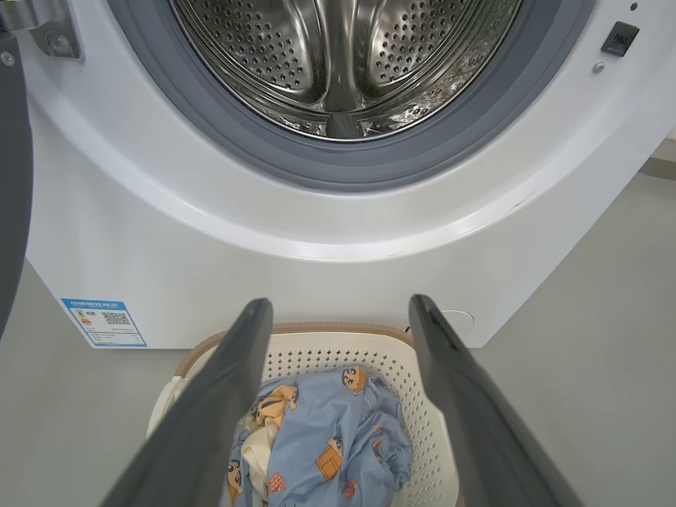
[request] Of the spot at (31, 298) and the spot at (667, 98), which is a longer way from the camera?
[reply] spot at (31, 298)
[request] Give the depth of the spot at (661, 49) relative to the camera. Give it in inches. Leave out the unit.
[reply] 9.2
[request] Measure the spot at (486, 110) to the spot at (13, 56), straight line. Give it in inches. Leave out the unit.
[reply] 12.4
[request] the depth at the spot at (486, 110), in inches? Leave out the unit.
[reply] 11.1
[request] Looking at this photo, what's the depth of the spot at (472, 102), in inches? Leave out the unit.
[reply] 11.3
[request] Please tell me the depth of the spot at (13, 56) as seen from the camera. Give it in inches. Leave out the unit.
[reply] 7.0
